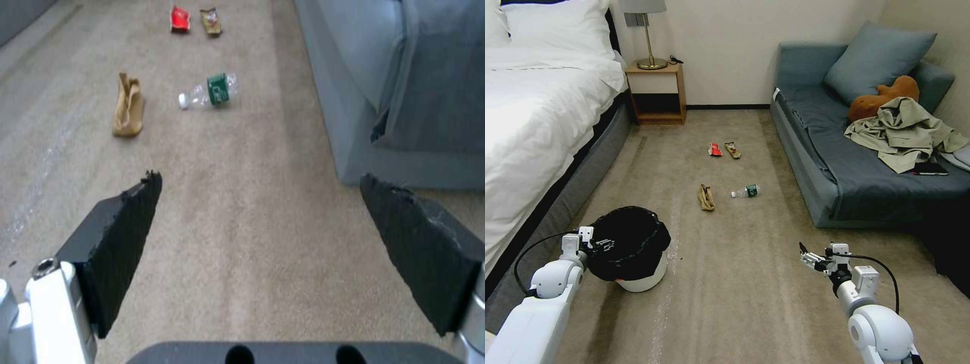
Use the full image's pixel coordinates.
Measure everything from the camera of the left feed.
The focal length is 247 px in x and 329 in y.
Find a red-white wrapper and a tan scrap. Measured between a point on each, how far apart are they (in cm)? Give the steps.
Red-white wrapper: at (179, 19), depth ~ 103.1 cm
Tan scrap: at (128, 106), depth ~ 69.5 cm
Gap across the image ~ 35.8 cm
Depth gap = 103.1 - 69.5 = 33.6 cm
Distance = sqrt(gap across the image**2 + depth gap**2) = sqrt(35.8**2 + 33.6**2) = 49.1 cm
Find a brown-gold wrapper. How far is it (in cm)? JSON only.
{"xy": [211, 21], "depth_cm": 107.7}
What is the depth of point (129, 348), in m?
0.388
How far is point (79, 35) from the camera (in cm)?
105.5
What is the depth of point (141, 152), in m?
0.641
